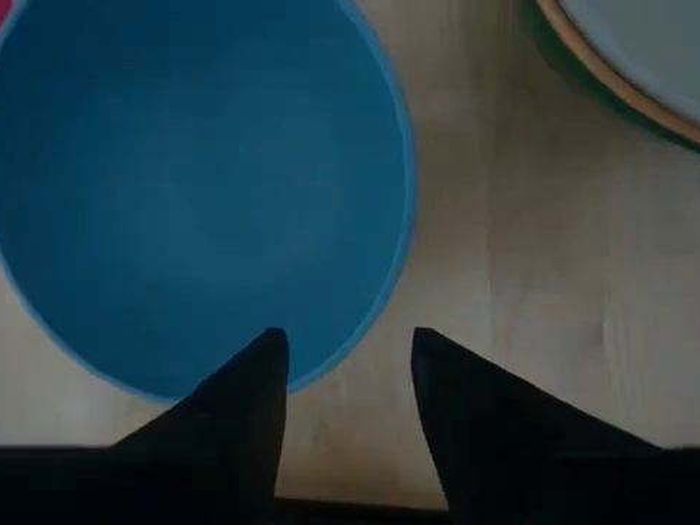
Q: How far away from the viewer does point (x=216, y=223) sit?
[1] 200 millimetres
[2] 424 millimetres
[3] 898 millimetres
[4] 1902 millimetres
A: 1
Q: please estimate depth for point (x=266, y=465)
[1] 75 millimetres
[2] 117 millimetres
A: 1
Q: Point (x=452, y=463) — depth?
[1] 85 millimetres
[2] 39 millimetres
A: 1
